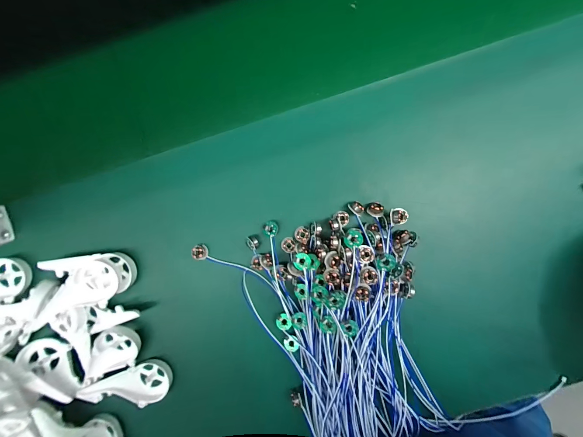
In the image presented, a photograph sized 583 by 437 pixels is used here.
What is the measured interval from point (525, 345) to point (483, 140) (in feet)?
0.789

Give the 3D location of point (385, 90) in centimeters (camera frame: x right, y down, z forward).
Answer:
(11.0, -14.9, 31.2)

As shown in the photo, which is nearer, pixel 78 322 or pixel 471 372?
pixel 78 322

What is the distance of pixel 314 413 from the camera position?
0.287 meters

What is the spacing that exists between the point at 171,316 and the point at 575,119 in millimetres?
524

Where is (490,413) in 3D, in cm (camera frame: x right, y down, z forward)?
(23.3, 22.8, 31.4)

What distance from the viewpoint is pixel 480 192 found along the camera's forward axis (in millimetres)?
313

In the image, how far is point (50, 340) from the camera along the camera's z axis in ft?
0.976

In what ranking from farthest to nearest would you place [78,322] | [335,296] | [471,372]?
[471,372] > [78,322] > [335,296]

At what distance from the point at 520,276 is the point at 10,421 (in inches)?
22.25

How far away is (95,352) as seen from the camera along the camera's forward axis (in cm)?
29.5

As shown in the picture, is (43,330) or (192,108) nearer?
(43,330)

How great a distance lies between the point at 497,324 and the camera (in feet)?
1.044

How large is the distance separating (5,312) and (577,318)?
0.640 m

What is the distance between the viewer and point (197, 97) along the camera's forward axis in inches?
39.92

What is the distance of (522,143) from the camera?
307 millimetres

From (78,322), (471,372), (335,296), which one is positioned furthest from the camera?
(471,372)

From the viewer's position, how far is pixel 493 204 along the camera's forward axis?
0.308m

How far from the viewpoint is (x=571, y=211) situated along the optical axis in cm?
29.2

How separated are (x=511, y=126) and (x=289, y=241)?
0.290 metres

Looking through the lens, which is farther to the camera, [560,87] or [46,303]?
[560,87]

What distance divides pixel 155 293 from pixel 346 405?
0.807ft

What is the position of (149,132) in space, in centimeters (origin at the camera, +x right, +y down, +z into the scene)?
(-45.6, -27.5, 86.0)
